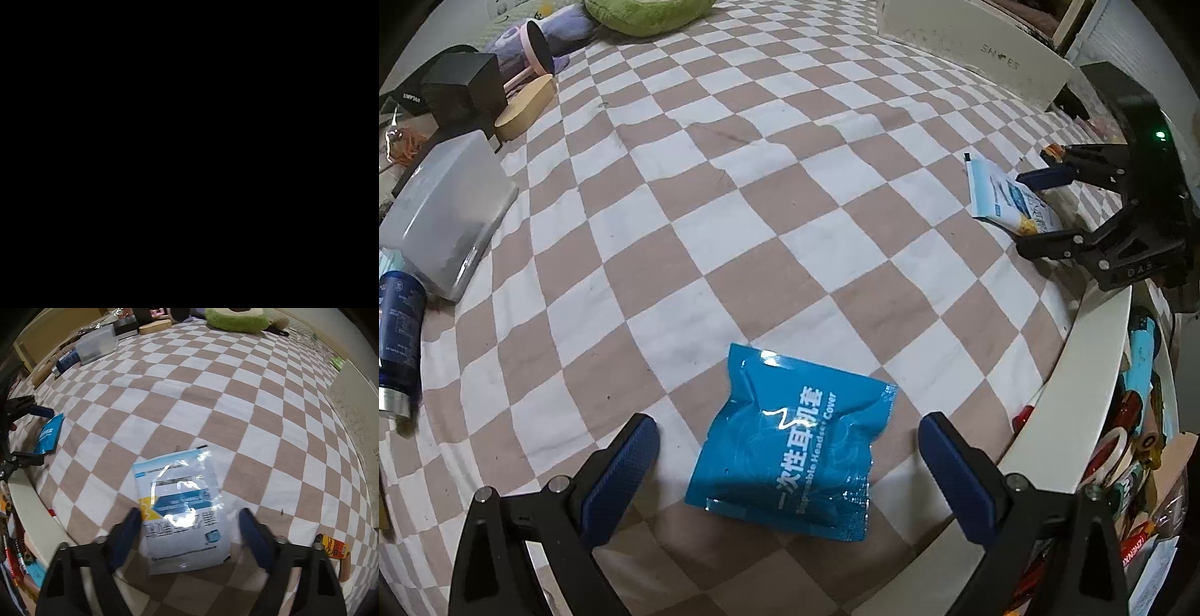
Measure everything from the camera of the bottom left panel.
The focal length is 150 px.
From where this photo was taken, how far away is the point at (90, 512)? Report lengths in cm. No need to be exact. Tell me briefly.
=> From where the picture was taken, the point at (90, 512) is about 11cm away.
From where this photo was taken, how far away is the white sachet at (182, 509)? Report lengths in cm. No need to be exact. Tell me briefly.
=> From where the picture was taken, the white sachet at (182, 509) is about 11cm away.
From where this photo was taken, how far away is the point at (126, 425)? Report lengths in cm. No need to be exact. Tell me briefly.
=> From where the picture was taken, the point at (126, 425) is about 14cm away.
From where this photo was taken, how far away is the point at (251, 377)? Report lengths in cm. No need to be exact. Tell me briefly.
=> From where the picture was taken, the point at (251, 377) is about 17cm away.
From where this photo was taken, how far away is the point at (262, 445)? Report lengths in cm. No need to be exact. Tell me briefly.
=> From where the picture was taken, the point at (262, 445) is about 13cm away.
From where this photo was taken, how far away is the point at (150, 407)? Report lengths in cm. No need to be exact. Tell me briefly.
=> From where the picture was taken, the point at (150, 407) is about 15cm away.
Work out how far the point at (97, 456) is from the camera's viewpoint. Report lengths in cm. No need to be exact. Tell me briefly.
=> The point at (97, 456) appears at a camera distance of 13cm.
